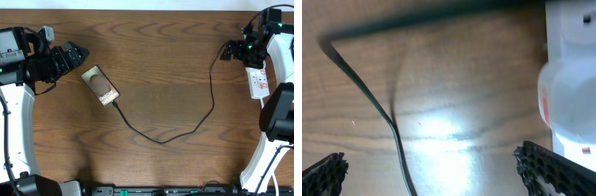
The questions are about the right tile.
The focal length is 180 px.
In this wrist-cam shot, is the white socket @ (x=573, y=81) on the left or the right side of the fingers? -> right
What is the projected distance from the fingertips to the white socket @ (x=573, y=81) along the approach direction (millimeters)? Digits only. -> 13
